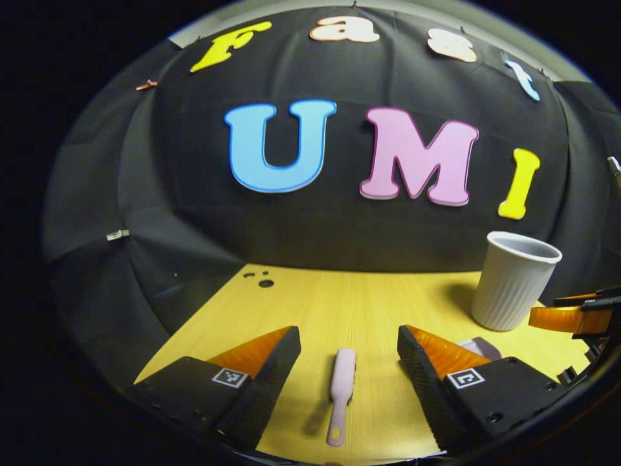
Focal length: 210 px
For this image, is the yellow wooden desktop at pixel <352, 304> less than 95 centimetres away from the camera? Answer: yes
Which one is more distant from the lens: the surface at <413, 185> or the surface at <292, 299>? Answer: It's the surface at <292, 299>.
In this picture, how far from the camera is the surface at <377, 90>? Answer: The depth is 39.6 centimetres.
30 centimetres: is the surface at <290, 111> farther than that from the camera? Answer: yes
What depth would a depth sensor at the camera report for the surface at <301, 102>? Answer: The camera is 44.8 centimetres from the surface at <301, 102>.
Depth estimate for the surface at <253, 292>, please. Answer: The camera is 62.9 centimetres from the surface at <253, 292>.
